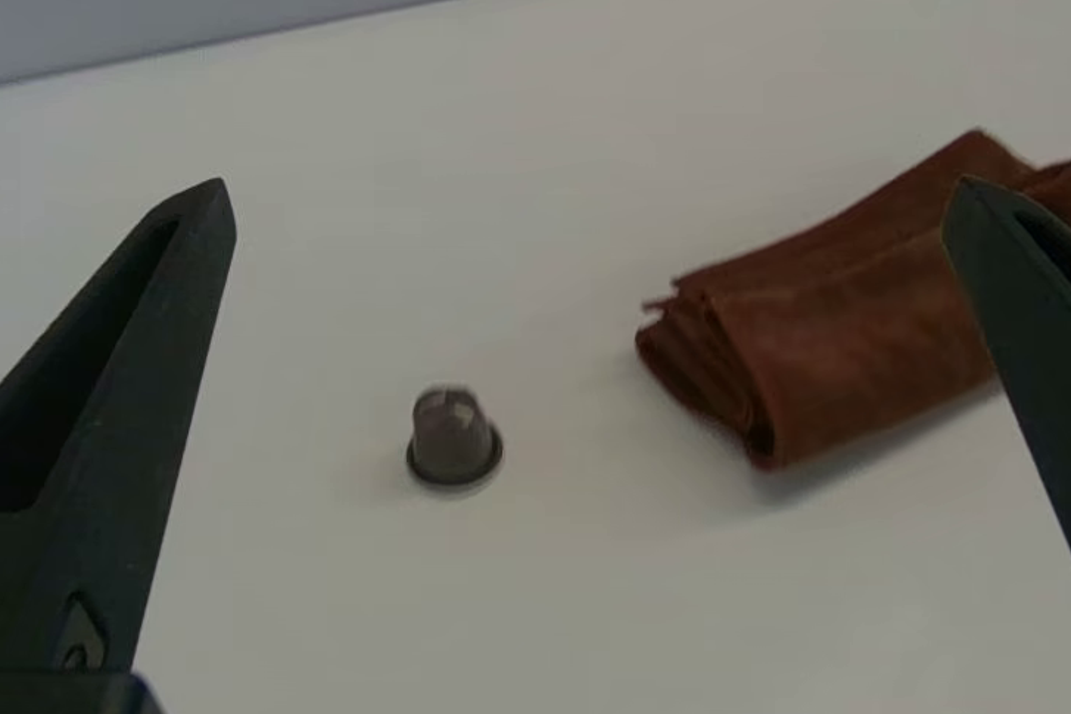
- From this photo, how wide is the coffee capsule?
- Approximately 3.4 cm.
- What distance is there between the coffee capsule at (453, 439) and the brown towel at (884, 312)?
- Approximately 15.9 cm.
